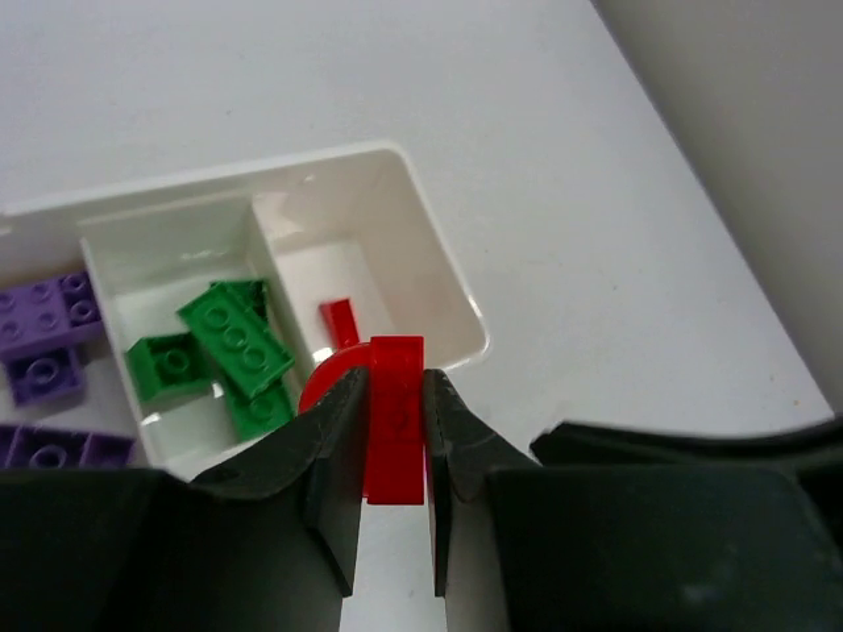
width of the long green lego @ (x=232, y=335) (metres): 0.032
the long green lego @ (x=232, y=335) span (metres): 0.063
